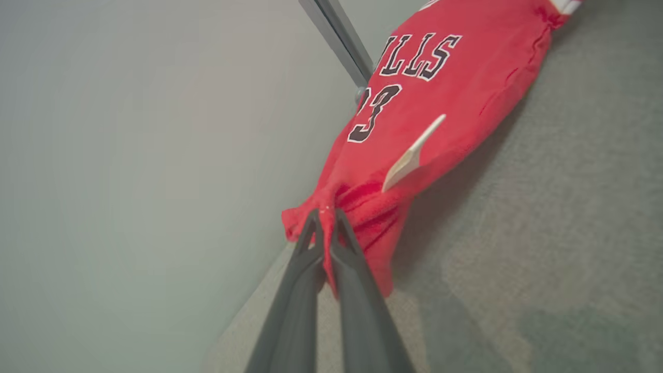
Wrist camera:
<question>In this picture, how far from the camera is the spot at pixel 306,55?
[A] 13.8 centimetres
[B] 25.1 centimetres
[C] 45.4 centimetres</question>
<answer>[C] 45.4 centimetres</answer>
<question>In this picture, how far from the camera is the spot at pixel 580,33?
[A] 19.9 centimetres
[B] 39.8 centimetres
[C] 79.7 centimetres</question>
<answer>[A] 19.9 centimetres</answer>
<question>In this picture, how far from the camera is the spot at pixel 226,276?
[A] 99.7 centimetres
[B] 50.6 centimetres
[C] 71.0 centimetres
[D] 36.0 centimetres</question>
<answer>[B] 50.6 centimetres</answer>
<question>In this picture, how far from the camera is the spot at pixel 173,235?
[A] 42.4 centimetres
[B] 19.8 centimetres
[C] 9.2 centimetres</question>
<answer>[A] 42.4 centimetres</answer>
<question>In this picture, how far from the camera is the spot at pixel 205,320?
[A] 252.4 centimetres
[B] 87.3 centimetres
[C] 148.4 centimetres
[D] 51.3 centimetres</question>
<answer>[D] 51.3 centimetres</answer>
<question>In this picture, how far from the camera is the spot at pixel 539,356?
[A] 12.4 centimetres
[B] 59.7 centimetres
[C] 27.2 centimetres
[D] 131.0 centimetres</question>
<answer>[A] 12.4 centimetres</answer>
